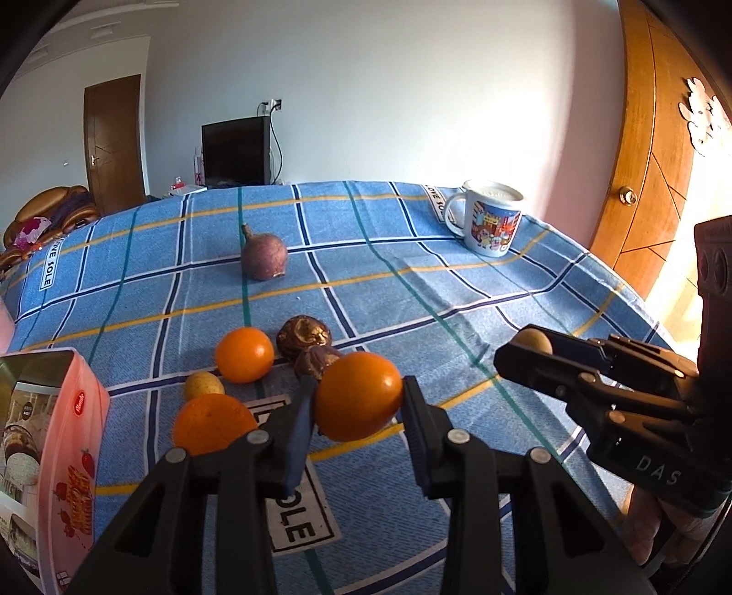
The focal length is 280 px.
1. How wide does the large orange located at (359, 391) measure? Use centimetres. Round it.
roughly 3 cm
2. Depth to the large orange located at (359, 391), please. Use centimetres. Round it.
roughly 10 cm
3. How far does the small yellow fruit located at (201, 383) sit from the large orange located at (359, 391)? Use centimetres. Round it.
roughly 10 cm
4. i need the depth for the printed mug
Use centimetres. Round it.
roughly 33 cm
